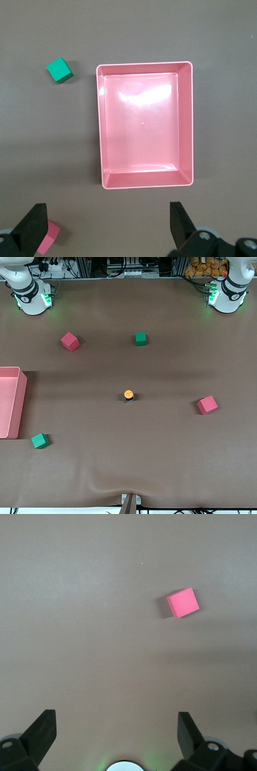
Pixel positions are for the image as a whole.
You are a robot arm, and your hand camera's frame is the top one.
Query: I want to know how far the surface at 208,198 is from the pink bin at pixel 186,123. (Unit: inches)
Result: 10.3 inches
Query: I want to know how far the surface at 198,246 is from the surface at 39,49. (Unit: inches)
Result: 25.4 inches
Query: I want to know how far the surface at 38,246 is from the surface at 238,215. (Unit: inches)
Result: 27.9 inches
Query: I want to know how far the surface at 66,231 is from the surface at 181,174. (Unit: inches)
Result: 16.2 inches
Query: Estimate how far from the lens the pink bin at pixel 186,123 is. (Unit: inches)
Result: 23.1 inches
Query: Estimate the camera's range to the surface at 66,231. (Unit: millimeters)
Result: 659 millimeters
